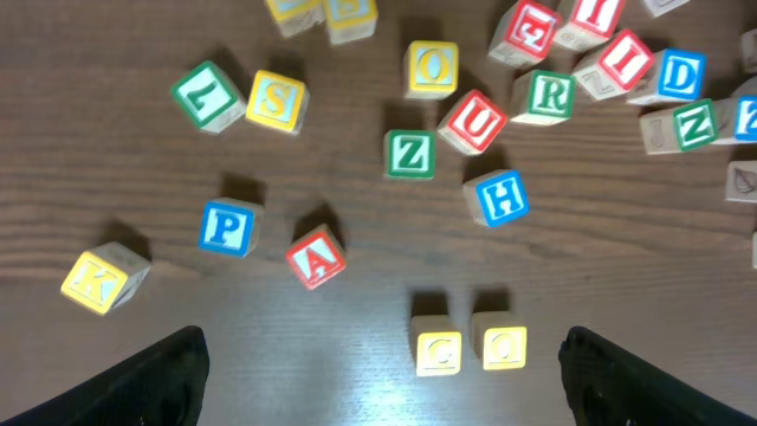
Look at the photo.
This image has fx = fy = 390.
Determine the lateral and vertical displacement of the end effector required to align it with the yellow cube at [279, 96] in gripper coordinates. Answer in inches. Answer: Aligning the claw with the yellow cube at [279, 96] in the end effector's frame takes 2.4 inches left and 1.3 inches up.
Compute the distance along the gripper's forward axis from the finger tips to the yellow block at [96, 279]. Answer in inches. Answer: The along-axis distance from the fingertips to the yellow block at [96, 279] works out to 4.8 inches.
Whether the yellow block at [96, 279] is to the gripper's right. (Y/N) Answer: N.
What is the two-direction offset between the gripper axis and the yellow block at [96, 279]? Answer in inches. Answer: The sideways and vertical offset from the gripper's axis to the yellow block at [96, 279] is 6.9 inches left and 2.7 inches down.
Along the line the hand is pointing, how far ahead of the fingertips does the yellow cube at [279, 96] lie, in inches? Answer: The approach depth from the fingertips to the yellow cube at [279, 96] is about 6.6 inches.
